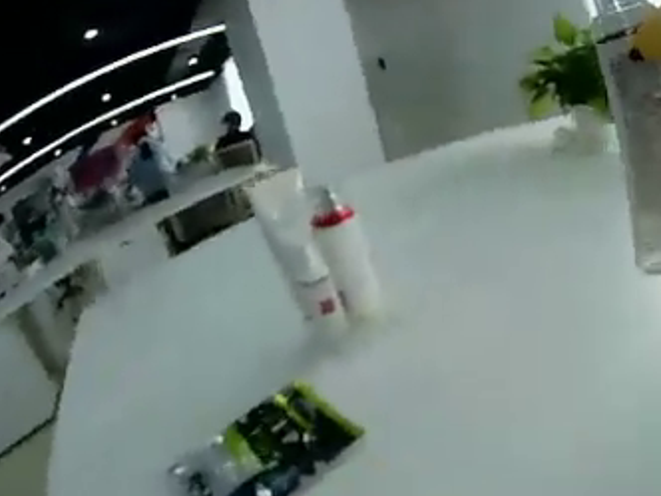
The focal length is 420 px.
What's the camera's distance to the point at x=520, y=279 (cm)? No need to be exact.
45 cm

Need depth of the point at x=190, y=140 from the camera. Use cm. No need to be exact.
527 cm

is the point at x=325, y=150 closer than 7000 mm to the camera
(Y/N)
Y

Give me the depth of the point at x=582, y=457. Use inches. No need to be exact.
8 in

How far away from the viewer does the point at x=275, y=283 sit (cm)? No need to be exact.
67 cm

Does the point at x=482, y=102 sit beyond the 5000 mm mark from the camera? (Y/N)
N

